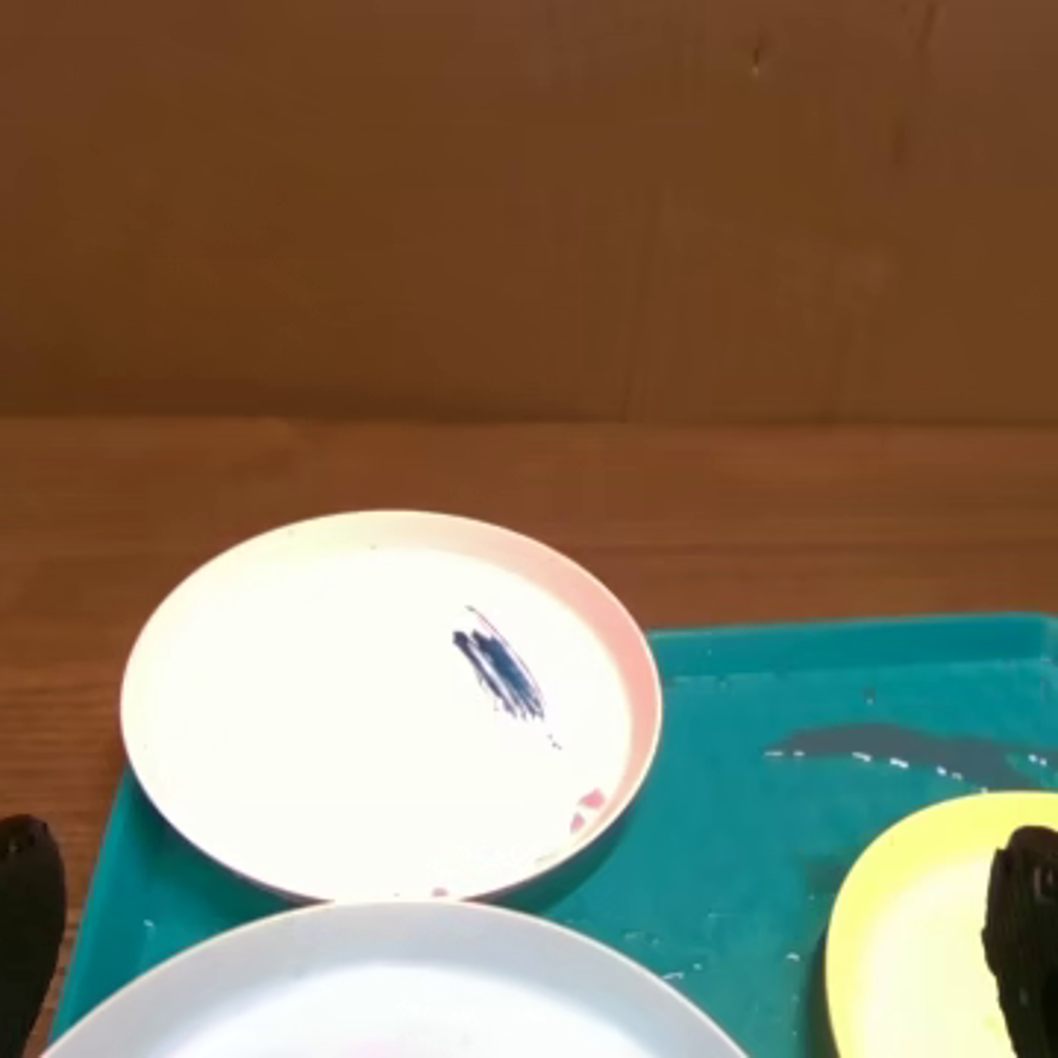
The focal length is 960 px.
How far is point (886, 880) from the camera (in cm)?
28.9
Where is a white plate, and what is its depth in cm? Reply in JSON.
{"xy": [389, 700], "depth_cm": 35.2}
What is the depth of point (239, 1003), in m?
0.241
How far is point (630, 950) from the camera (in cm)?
27.8
